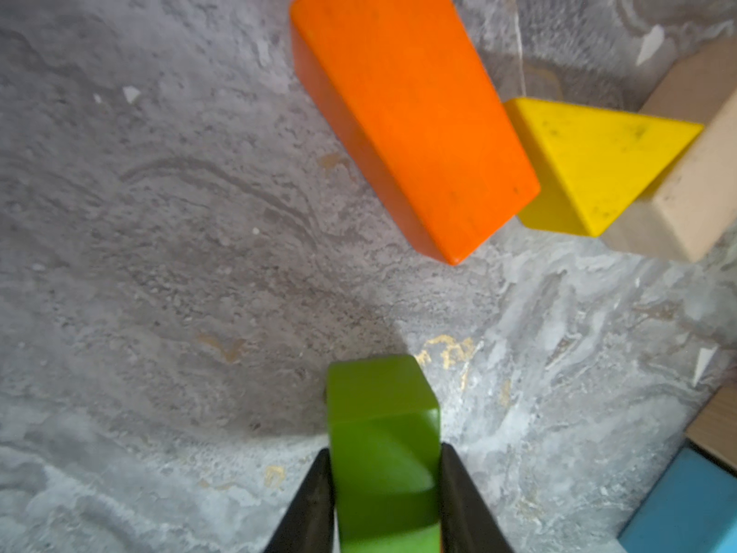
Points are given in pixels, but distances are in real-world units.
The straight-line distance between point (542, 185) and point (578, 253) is 1.8 in.
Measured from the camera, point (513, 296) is 4.3 in away.
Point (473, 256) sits 4.1 in from the camera.
